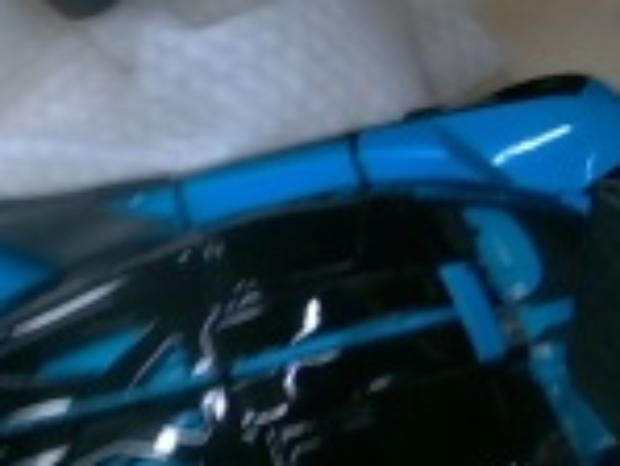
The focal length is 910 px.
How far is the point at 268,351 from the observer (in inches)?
3.85

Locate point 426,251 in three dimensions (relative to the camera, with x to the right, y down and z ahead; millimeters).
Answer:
(13, 2, 111)

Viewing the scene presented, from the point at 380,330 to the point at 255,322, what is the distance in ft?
0.044

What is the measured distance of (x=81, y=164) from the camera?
0.120m

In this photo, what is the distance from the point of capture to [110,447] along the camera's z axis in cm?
9.2

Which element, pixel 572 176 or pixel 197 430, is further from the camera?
pixel 572 176

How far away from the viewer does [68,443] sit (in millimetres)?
92

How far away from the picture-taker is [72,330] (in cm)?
9.8

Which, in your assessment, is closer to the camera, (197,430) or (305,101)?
(197,430)

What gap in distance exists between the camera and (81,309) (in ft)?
0.327

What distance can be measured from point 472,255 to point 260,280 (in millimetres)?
26

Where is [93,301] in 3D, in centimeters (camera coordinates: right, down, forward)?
(-2.5, 0.8, 10.0)

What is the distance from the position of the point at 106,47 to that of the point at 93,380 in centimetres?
4.8

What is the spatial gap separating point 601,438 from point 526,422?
11 mm

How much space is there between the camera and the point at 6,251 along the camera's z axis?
9.6cm

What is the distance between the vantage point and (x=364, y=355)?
9.9 cm

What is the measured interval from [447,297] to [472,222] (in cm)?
1.6

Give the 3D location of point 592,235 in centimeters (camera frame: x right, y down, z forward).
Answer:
(2.6, 0.0, 9.1)

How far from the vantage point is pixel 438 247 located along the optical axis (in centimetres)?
11.2

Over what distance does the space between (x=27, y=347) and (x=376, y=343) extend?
0.038 meters
